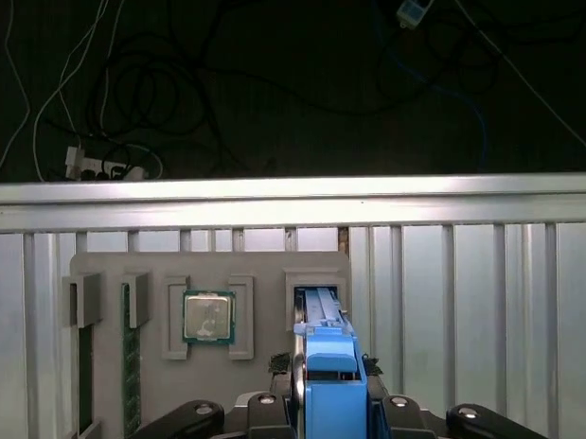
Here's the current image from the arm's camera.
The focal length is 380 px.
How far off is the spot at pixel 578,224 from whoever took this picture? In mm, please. Maybe 281 millimetres.
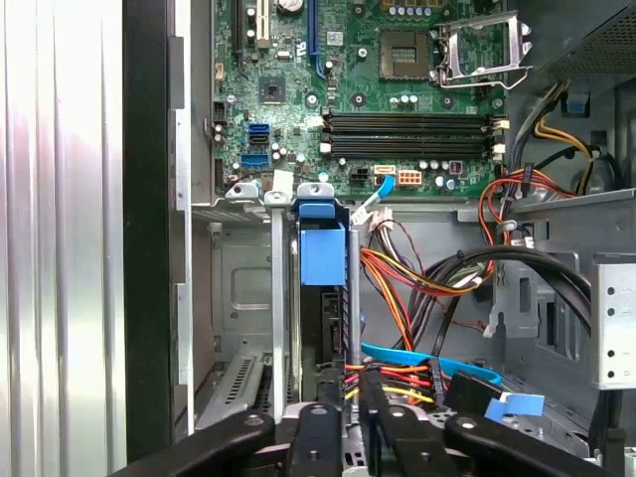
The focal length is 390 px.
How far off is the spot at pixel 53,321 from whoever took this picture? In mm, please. Maybe 331 millimetres.
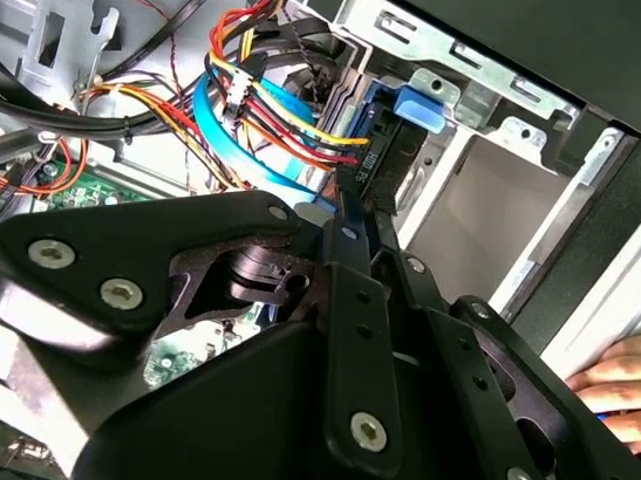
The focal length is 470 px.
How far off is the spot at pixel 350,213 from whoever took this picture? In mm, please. Maybe 136 millimetres.
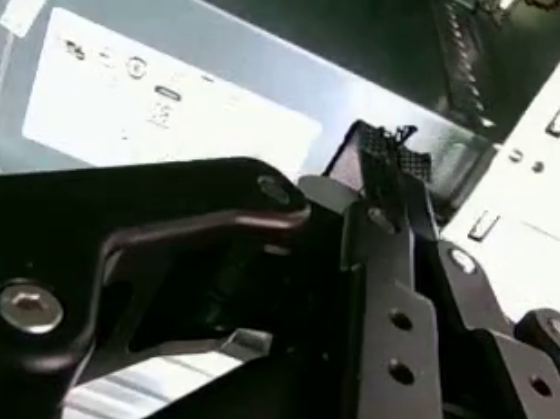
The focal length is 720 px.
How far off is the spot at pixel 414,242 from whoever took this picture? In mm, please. Maybe 129 millimetres.
